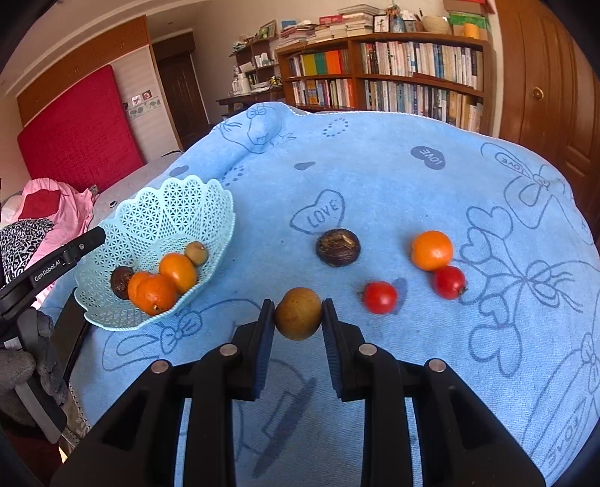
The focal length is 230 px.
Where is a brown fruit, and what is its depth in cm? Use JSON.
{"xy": [299, 310], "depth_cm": 10.9}
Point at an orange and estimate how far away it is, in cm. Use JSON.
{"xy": [432, 247], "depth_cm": 17.5}
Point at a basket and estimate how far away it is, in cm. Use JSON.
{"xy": [150, 225], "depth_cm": 27.9}
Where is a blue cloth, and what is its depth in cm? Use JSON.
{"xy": [388, 178], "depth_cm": 29.2}
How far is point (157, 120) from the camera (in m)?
2.62
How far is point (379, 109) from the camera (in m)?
1.19
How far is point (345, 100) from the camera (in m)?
1.35
